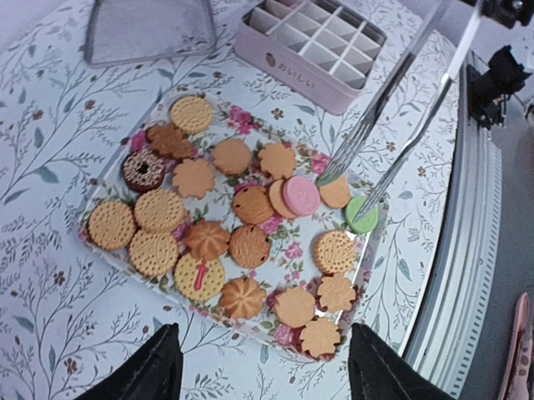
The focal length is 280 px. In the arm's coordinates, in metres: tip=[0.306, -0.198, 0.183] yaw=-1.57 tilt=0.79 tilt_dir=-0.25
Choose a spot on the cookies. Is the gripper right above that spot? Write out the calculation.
Cookies: pixel (250, 204)
Where the gripper would land: (221, 305)
Gap right in the picture ≈ 0.027 m
Gap up in the picture ≈ 0.100 m
Picture right, in the arm's axes = (cos(yaw), sin(yaw)) = (cos(-1.57), sin(-1.57)) = (0.001, -1.000)
Picture up, in the arm's axes = (-sin(yaw), cos(yaw)) = (1.000, 0.001)
Move = gap right · picture right + gap up · picture up = 0.027 · (0.001, -1.000) + 0.100 · (1.000, 0.001) = (0.100, -0.027) m
Target = tip + move = (0.306, -0.198) + (0.100, -0.027) = (0.406, -0.225) m
Length of the move = √(0.100² + (-0.027)²) = 0.104 m
Lined up (within 0.02 m)? 0.104 ≥ 0.02, so no
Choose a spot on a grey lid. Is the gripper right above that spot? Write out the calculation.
Grey lid: pixel (146, 29)
Where the gripper would land: (221, 305)
Gap right in the picture ≈ -0.131 m
Gap up in the picture ≈ 0.350 m
Picture right, in the arm's axes = (cos(yaw), sin(yaw)) = (cos(-1.57), sin(-1.57)) = (0.001, -1.000)
Picture up, in the arm's axes = (-sin(yaw), cos(yaw)) = (1.000, 0.001)
Move = gap right · picture right + gap up · picture up = -0.131 · (0.001, -1.000) + 0.350 · (1.000, 0.001) = (0.350, 0.131) m
Target = tip + move = (0.306, -0.198) + (0.350, 0.131) = (0.656, -0.067) m
Length of the move = √(0.350² + 0.131²) = 0.374 m
Lined up (within 0.02 m)? 0.374 ≥ 0.02, so no
